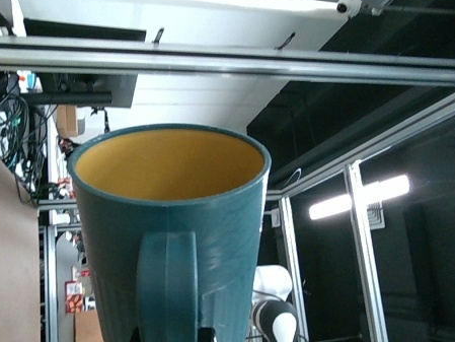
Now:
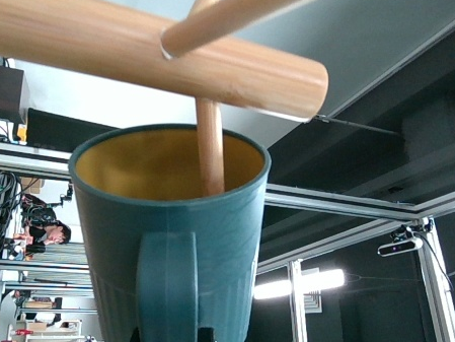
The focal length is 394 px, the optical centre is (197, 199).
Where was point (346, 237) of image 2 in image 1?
[414, 124]
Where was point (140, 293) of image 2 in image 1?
on the gripper
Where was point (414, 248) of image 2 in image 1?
out of view
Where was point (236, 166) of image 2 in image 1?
moved
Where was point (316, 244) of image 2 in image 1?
[377, 139]
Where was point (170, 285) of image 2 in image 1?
moved
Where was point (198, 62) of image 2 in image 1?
out of view
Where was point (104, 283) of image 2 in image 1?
on the gripper
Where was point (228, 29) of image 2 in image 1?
out of view
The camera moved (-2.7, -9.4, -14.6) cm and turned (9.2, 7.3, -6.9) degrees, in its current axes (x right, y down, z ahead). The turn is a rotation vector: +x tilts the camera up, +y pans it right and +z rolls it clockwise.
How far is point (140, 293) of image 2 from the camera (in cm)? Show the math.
In image 1: it moves with the camera, so can't triangulate
Depth by eye ≈ 11.0 cm
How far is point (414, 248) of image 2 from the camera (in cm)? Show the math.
In image 1: out of view, so can't triangulate
Depth by eye ≈ 100.1 cm
